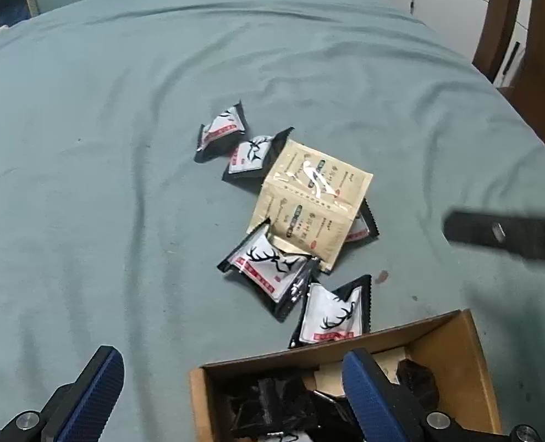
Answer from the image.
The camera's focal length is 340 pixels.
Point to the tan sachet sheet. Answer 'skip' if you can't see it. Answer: x=310, y=203
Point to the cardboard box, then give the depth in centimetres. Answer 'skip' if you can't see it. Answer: x=208, y=440, 15.3 cm
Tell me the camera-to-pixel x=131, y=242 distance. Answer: 27.3 cm
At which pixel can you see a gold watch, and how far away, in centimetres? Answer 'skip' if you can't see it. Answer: skip
